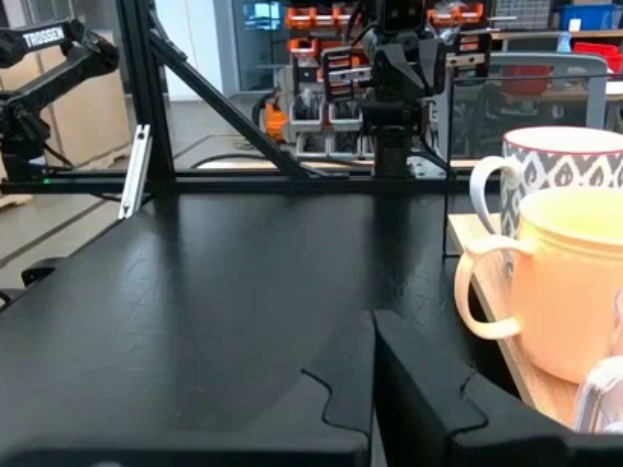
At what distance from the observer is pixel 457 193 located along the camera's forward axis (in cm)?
70.7

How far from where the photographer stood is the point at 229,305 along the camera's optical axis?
45.3 cm

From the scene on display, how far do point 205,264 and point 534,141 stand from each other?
1.133 ft

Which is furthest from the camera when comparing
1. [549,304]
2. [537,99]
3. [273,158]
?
[537,99]

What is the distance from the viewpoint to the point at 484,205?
348 mm

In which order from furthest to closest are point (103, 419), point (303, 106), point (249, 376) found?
point (303, 106) → point (249, 376) → point (103, 419)

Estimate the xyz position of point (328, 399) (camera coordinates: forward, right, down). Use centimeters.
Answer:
(6.5, 0.2, 2.2)

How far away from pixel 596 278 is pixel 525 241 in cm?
3.8

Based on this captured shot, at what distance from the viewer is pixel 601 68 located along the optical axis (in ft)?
3.742

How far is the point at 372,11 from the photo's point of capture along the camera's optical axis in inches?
21.95

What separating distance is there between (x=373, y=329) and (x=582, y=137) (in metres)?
0.316

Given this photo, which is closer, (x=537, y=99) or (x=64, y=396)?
(x=64, y=396)

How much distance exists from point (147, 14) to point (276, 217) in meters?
0.332

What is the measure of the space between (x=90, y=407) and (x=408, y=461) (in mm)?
322

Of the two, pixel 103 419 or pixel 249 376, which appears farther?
pixel 249 376

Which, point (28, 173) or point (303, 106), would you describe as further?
point (303, 106)

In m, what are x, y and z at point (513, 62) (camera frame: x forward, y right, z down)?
(1.252, 0.515, -0.436)

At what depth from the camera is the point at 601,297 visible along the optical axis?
0.224 metres

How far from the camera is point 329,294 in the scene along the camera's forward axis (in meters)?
0.464

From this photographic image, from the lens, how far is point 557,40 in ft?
11.514

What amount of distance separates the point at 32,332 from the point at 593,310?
16.59 inches

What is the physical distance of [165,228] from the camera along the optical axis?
0.637 metres

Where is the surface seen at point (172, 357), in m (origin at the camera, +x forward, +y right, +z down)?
(0.384, -0.109, 0.097)
